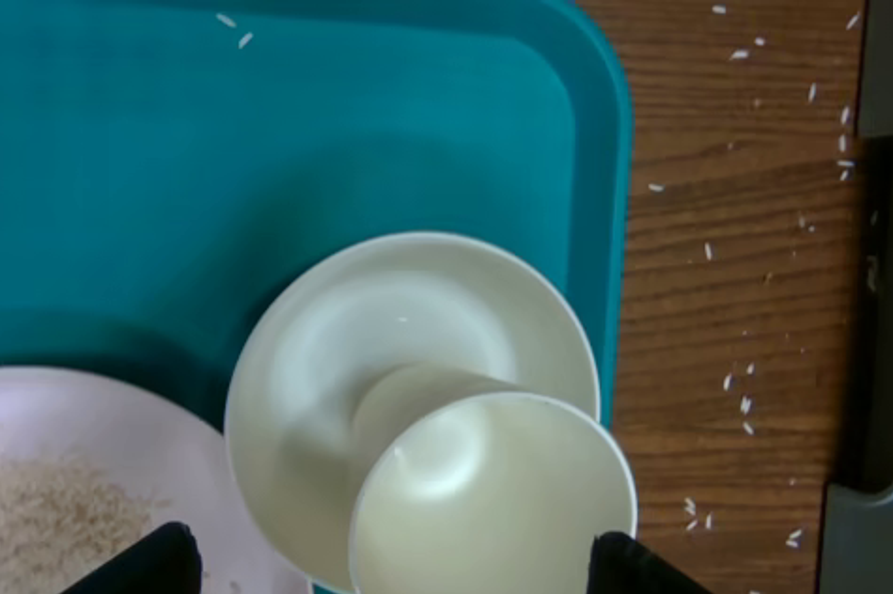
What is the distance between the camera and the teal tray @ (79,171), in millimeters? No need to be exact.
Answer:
Close to 206 mm.
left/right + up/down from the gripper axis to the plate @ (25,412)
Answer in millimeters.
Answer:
The alignment correction needed for the plate @ (25,412) in gripper coordinates is 126 mm to the left and 41 mm down.
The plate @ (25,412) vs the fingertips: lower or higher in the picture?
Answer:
In the picture, the plate @ (25,412) appears higher than the fingertips.
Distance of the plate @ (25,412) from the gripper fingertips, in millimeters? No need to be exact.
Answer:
The gap is 168 mm.
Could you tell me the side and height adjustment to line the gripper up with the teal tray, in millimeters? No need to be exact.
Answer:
Shift it 107 mm to the left and 33 mm up.
